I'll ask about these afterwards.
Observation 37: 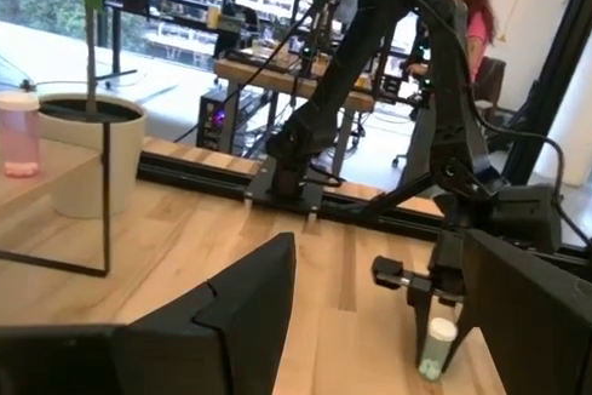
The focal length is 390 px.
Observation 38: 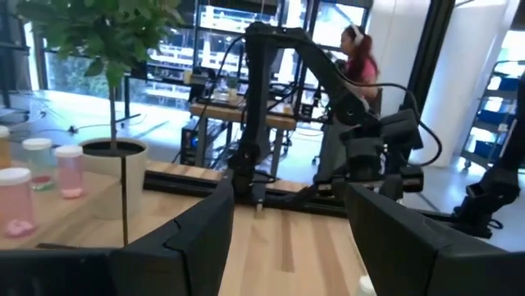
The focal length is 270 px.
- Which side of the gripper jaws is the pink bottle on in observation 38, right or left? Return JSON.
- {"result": "left"}
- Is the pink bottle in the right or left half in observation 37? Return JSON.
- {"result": "left"}
